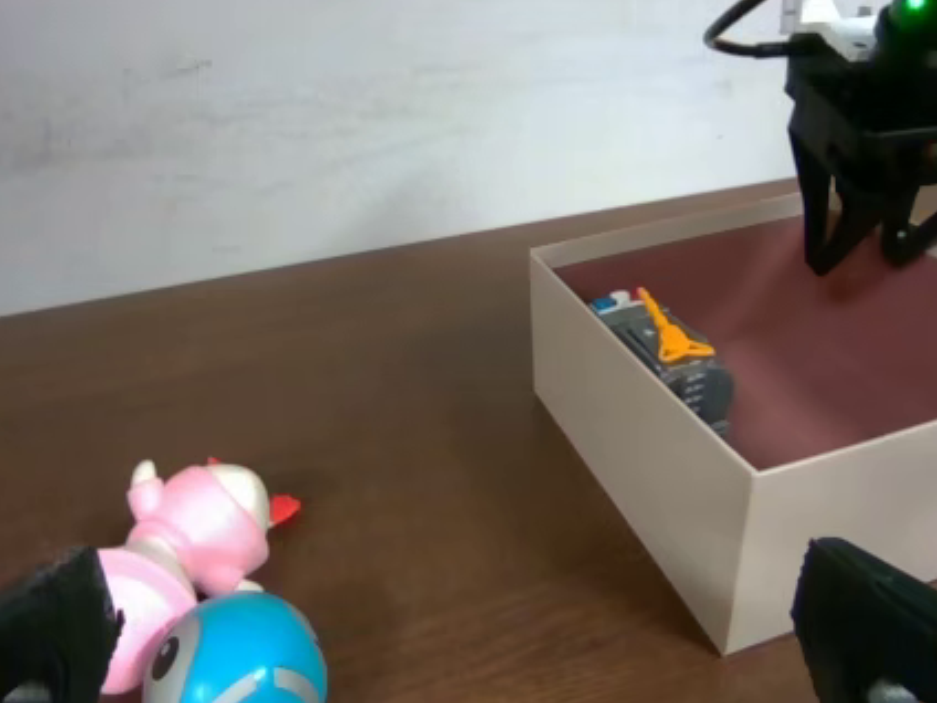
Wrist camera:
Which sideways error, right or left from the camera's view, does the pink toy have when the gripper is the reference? Left.
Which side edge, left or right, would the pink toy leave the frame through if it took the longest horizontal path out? Right.
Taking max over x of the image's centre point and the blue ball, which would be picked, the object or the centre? The centre.
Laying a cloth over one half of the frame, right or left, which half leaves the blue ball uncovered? Right.
